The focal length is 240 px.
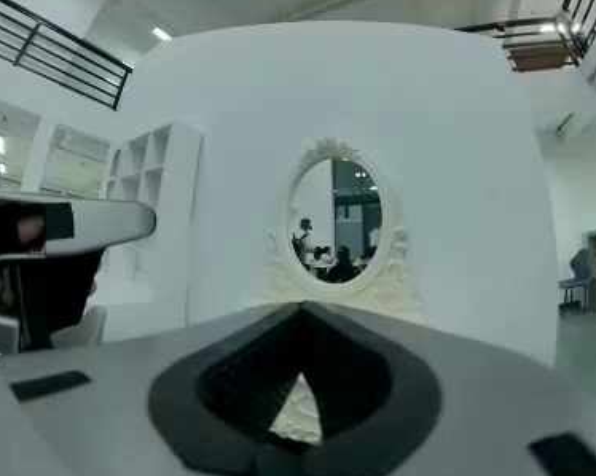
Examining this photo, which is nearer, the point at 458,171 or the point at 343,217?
the point at 458,171

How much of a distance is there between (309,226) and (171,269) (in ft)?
2.98

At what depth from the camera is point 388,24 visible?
0.91m

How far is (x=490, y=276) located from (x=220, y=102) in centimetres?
181.8

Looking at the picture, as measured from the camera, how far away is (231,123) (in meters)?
1.39

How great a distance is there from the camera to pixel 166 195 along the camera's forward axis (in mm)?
1339

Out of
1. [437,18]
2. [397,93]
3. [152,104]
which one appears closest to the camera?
[397,93]

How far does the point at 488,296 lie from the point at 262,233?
1.02 m

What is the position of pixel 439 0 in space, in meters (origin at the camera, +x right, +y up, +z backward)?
(2.636, 4.137, -2.598)

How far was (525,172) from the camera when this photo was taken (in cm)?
68.3

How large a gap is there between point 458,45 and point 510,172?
661 millimetres

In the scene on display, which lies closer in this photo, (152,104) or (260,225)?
(260,225)

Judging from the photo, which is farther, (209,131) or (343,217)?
(209,131)

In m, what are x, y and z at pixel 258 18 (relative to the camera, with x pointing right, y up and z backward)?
(-0.803, 4.224, -3.409)

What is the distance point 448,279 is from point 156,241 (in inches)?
57.14

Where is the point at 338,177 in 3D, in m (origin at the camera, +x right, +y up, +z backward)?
(0.184, 0.268, -1.042)

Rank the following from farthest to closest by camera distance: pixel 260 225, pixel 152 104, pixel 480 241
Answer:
pixel 152 104 → pixel 260 225 → pixel 480 241

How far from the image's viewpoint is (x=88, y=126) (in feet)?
7.70

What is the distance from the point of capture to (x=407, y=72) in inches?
34.33

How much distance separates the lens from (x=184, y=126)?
1.40 meters

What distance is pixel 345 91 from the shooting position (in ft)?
3.33

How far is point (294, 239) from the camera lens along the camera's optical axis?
3.694 ft

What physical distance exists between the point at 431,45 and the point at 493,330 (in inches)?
49.76
